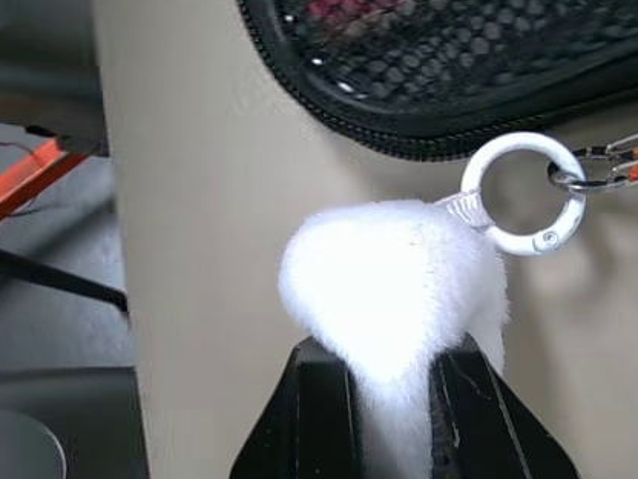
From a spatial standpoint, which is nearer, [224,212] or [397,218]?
[397,218]

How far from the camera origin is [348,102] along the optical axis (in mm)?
123

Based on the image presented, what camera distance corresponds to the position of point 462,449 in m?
0.064

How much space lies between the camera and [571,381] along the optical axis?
4.91 inches

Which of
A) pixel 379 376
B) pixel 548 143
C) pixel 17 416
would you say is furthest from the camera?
pixel 17 416

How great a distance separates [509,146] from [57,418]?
0.763 ft

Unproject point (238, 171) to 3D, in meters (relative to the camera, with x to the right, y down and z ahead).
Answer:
(-0.021, -0.018, 0.161)

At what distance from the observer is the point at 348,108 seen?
123 mm

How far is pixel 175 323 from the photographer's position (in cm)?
15.5

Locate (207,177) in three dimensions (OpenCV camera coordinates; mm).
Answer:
(-29, -16, 162)

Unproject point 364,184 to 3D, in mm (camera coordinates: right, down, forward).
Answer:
(11, -13, 146)

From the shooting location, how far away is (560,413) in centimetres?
12.1

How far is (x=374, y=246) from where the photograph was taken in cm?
8.3

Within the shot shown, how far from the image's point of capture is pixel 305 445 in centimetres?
6.5

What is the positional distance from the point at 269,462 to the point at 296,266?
0.030 metres

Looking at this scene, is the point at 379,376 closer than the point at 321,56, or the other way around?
the point at 379,376

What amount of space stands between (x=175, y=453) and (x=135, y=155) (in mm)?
80

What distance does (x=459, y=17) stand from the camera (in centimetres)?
12.1

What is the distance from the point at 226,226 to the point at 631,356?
0.325 feet

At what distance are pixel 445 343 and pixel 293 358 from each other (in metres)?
0.020

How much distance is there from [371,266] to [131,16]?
136 mm

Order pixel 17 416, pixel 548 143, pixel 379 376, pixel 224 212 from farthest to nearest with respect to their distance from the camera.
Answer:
pixel 17 416, pixel 224 212, pixel 548 143, pixel 379 376
